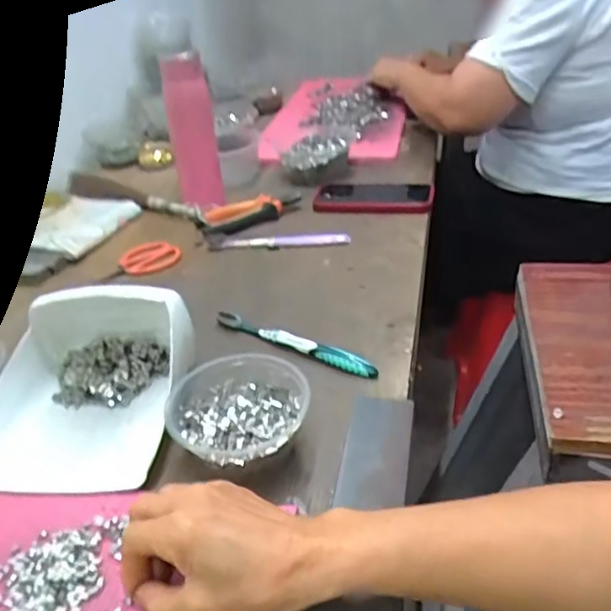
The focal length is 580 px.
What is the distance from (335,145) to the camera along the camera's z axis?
3.009 ft

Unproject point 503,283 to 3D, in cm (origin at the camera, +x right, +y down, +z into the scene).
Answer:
(41.5, -4.7, 122.2)

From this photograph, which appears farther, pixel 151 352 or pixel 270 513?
pixel 151 352

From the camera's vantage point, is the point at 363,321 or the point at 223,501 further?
the point at 363,321

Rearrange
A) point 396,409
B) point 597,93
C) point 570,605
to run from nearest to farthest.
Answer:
point 570,605
point 396,409
point 597,93

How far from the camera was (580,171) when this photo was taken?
1034 mm

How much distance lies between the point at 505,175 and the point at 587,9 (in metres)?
0.296

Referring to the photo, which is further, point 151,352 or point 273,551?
point 151,352

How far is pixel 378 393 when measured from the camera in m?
0.502

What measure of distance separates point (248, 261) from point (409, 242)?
7.97 inches

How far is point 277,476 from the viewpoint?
0.432 meters

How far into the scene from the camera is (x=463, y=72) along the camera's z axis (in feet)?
3.220

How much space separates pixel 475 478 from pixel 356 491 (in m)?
0.532

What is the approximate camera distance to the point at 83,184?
0.912 meters

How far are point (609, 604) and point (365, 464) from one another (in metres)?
0.177

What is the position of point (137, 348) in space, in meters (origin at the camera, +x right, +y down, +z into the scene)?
(-0.157, 0.041, 0.546)

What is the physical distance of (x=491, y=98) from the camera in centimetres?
100.8

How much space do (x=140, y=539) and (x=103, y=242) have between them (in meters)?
0.541

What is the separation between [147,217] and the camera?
85.4 cm

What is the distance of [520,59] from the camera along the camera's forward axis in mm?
990

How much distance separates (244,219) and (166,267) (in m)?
0.128

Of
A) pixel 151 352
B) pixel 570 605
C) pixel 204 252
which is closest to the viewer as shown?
pixel 570 605

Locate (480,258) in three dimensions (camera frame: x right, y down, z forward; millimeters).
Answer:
(357, -95, 1188)
